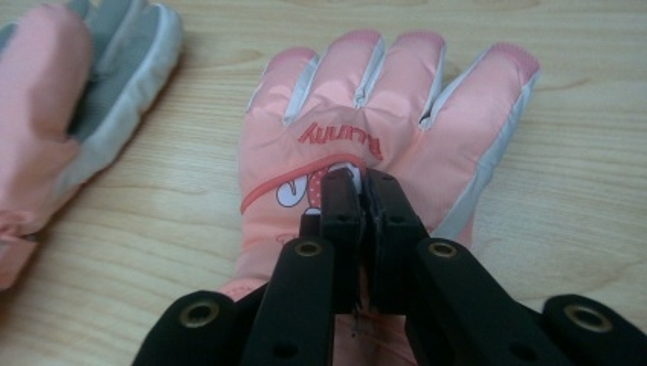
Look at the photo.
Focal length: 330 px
* **depth at the pink glove at column 366, row 160:** 11 cm
* **true distance point column 493, row 112 to the pink glove at column 366, row 160:** 5 cm
* **nearest pick (point column 493, row 112, point column 586, row 125):** Point column 493, row 112
* **farthest of point column 406, row 145 and point column 115, row 307:** Point column 115, row 307
* **range to point column 437, row 275:** 6 cm
* **camera depth of point column 238, row 67:** 20 cm
